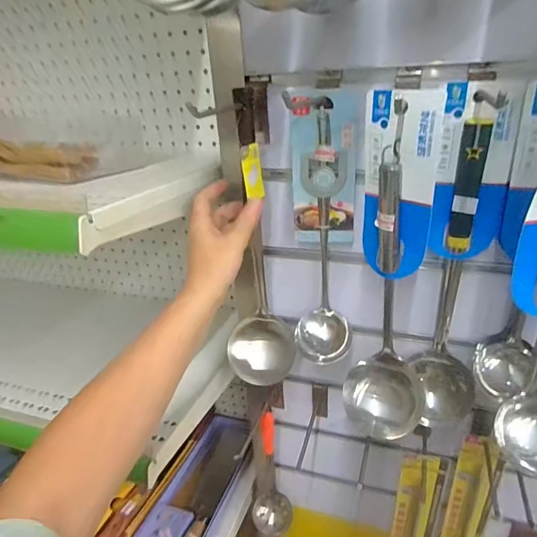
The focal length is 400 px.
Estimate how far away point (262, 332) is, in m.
0.46
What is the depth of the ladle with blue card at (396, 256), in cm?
41.2
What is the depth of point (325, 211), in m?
0.43
